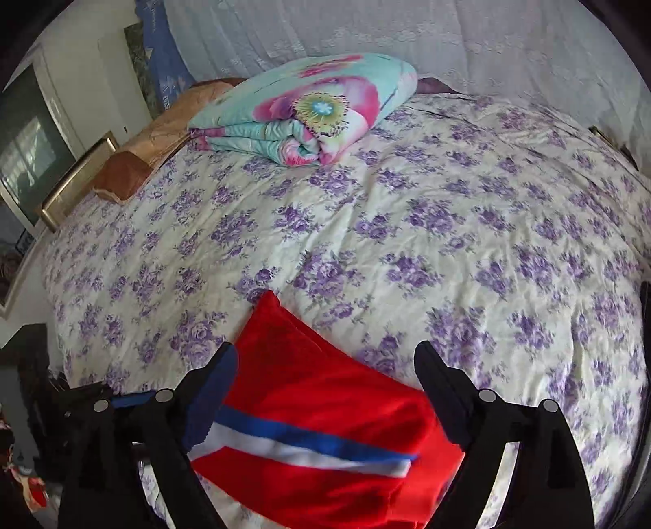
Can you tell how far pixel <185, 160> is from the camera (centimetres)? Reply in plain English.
Its depth is about 48.9 centimeters.

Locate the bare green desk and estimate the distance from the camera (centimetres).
This photo doesn't show any bare green desk.

